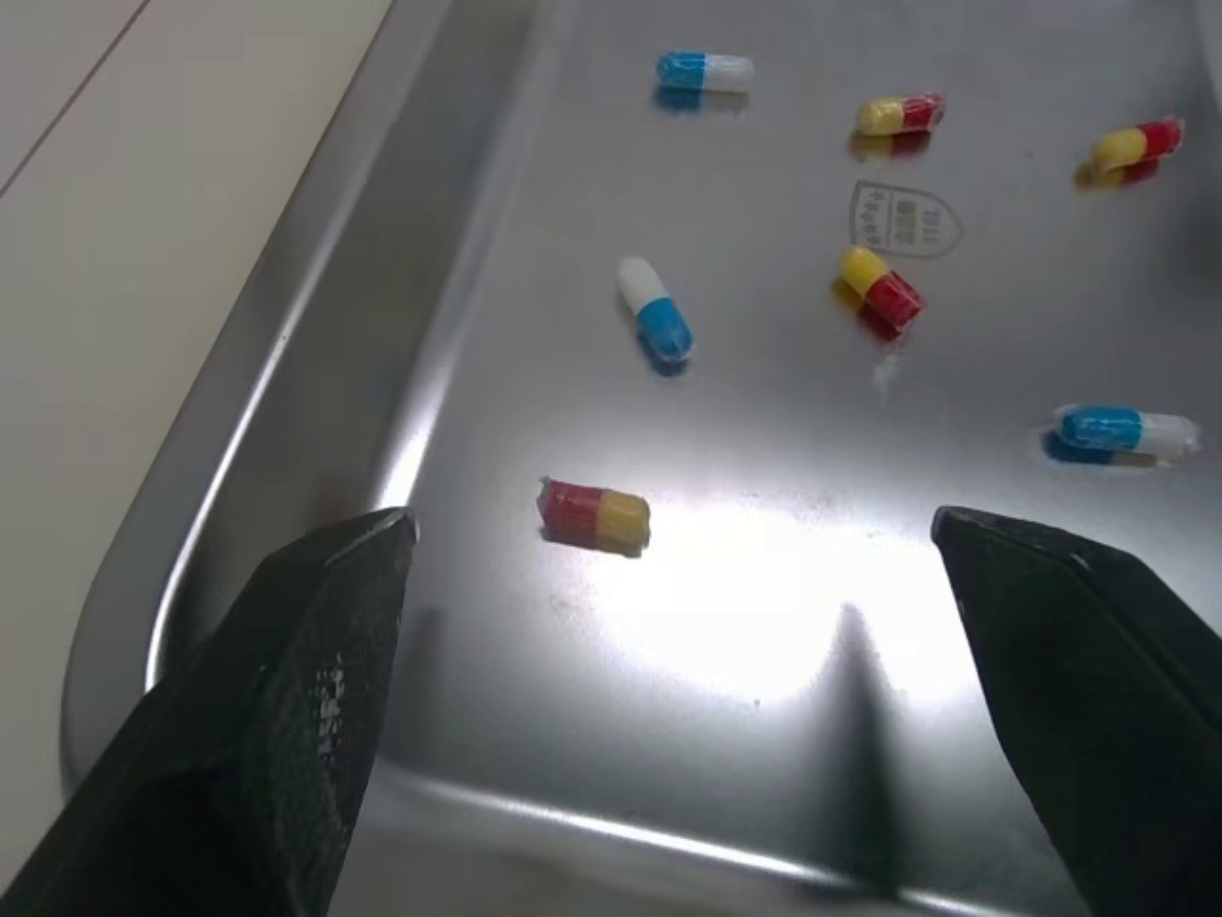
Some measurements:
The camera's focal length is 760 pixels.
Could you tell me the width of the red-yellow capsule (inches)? 0.4
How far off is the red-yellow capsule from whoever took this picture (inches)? 5.0
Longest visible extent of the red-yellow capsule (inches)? 0.8
